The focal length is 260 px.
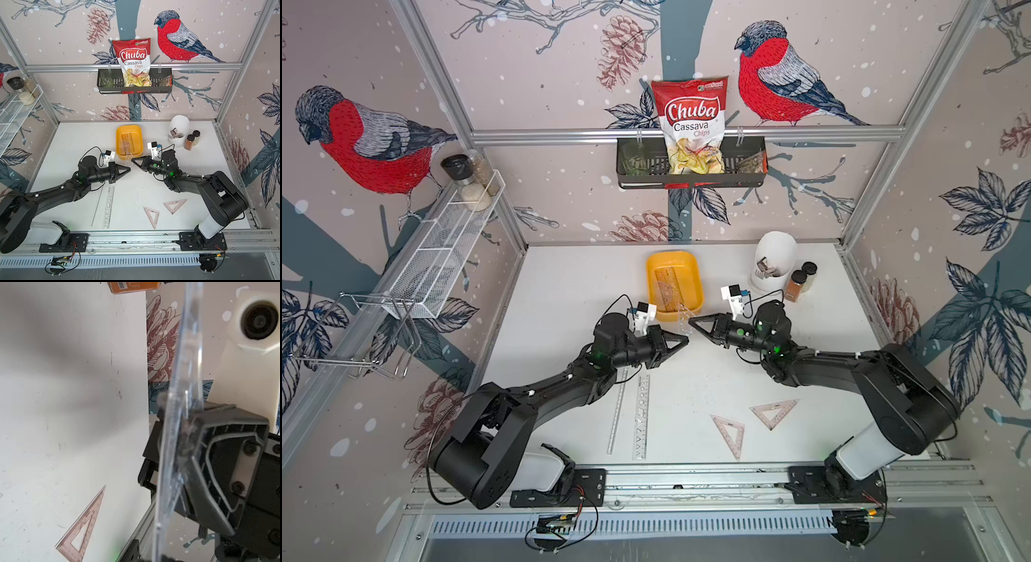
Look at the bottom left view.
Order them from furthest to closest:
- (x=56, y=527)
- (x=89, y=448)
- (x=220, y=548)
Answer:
(x=89, y=448), (x=56, y=527), (x=220, y=548)

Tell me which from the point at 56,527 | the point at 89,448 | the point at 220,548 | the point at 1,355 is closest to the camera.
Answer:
the point at 220,548

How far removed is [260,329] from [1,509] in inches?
9.51

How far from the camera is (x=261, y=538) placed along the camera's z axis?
14.6 centimetres

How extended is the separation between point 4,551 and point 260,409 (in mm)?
238

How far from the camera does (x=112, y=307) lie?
45.2 cm

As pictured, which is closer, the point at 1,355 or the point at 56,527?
the point at 1,355

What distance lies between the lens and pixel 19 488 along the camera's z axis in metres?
0.25

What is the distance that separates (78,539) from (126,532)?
7.28 inches

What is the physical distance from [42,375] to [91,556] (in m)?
0.25

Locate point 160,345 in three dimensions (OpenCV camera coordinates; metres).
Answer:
(0.059, -0.200, 0.725)

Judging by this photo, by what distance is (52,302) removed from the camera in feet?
0.98

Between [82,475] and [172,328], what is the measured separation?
0.50m

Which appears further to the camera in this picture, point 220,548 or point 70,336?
point 70,336

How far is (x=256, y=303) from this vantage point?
14.3cm

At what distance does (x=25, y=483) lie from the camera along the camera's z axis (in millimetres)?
259

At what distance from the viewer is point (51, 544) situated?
0.30 metres

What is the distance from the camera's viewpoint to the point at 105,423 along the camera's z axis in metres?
0.43

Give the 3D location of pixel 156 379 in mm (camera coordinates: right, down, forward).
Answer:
(49, -114, 741)

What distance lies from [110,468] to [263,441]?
32.7cm

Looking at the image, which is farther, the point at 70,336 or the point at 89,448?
the point at 89,448

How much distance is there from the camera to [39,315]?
11.03 inches

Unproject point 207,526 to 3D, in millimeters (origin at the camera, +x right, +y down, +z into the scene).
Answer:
(37, 54, 140)
